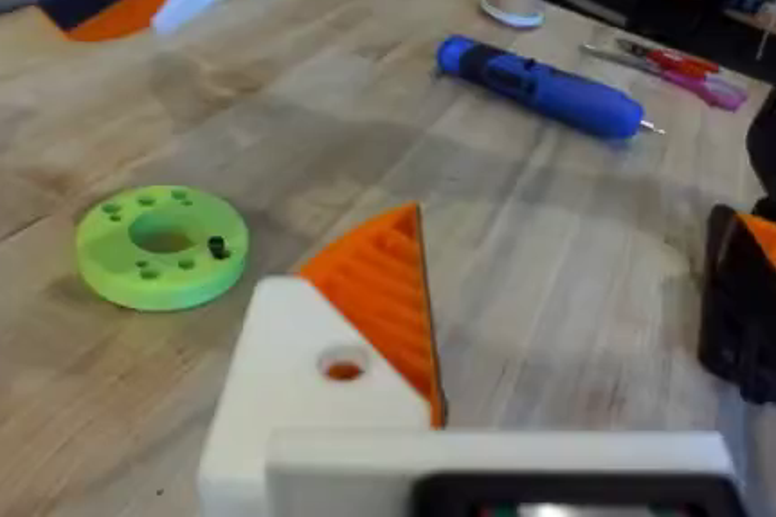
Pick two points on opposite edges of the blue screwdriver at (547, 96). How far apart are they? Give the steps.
Physical span ≈ 4.3 cm
Endpoints: (541, 114), (559, 70)
Span in pixels = √((559 − 541)² + (114 − 70)²) = 48 px
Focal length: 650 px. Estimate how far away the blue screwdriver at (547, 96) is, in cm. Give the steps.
Distance from the camera = focal length × physical span / span in pixels = 650 × 4.3 / 48 = 58.2 cm
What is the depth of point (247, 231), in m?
0.41
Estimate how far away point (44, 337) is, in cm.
31.4
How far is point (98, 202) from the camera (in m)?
0.40
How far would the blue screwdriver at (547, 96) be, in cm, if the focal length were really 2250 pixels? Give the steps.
Distance from the camera = focal length × physical span / span in pixels = 2250 × 4.3 / 48 = 201.6 cm
